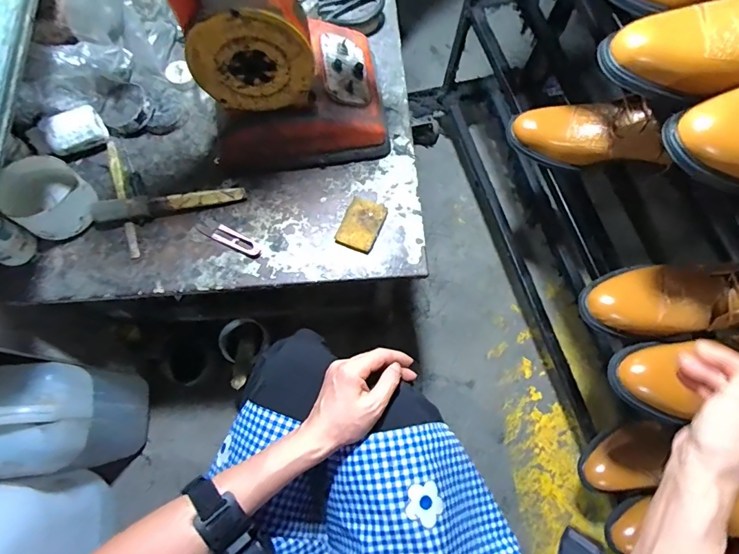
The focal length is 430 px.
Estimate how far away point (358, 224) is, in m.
0.576
